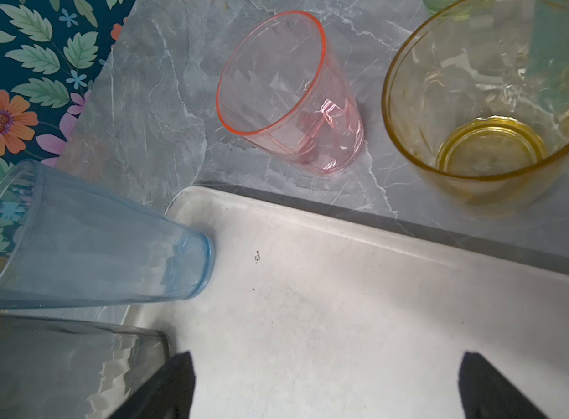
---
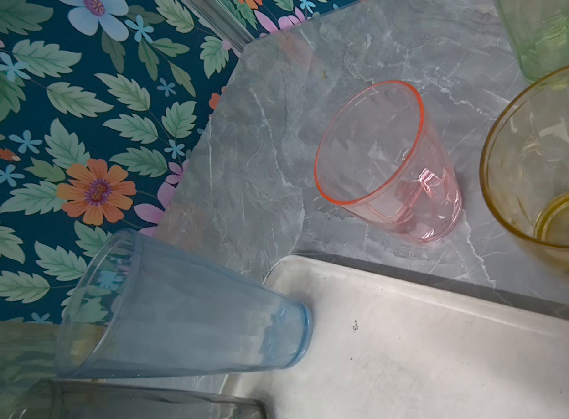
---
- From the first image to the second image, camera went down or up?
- Up
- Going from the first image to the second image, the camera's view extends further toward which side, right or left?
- Left
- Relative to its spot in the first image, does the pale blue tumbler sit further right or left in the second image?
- Right
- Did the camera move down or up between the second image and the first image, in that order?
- Down
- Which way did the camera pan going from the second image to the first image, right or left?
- Right
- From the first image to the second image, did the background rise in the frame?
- No
